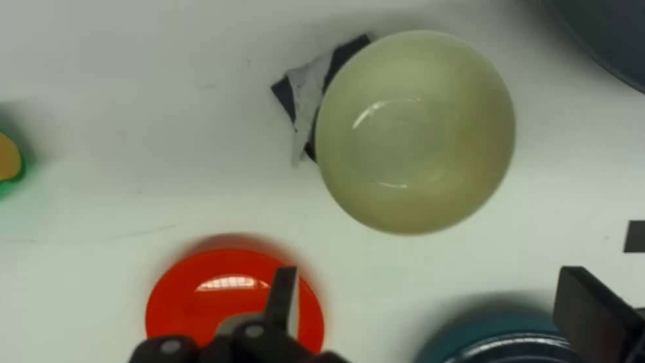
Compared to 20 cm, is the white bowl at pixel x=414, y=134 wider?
No.
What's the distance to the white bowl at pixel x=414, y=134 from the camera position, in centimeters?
22.2 cm or so.
